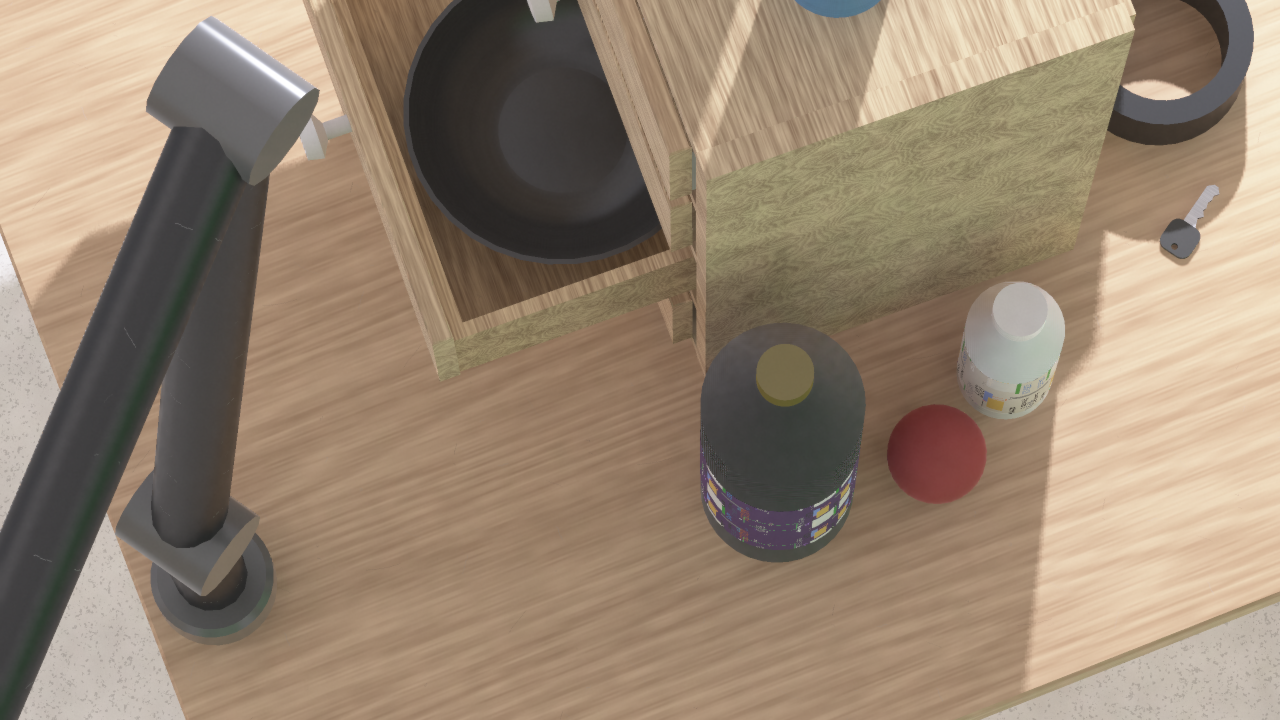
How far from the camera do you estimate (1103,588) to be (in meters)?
3.199

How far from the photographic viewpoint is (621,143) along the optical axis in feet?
10.229

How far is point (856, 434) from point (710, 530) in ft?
0.812

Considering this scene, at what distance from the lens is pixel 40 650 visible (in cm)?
251.5

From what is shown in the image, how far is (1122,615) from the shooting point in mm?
3195

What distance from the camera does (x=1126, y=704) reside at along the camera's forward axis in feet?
12.689

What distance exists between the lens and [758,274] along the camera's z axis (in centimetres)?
301.2

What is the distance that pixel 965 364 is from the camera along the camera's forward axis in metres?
3.157

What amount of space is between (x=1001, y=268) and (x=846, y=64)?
0.461m

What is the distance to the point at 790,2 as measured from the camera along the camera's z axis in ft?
9.152

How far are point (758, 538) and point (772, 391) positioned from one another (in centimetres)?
24.6

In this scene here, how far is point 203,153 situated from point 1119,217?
2.899 ft

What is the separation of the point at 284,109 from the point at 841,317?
761 millimetres

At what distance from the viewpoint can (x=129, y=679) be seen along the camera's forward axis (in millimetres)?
3878

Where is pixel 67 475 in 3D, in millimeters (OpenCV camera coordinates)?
(-255, 51, 2502)

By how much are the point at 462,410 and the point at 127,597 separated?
0.725 meters

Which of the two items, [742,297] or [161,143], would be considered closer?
[742,297]

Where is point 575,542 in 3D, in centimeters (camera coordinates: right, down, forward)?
(-3.7, 10.4, 320.8)

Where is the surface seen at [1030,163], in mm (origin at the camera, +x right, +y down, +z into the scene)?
(208, -105, 2988)
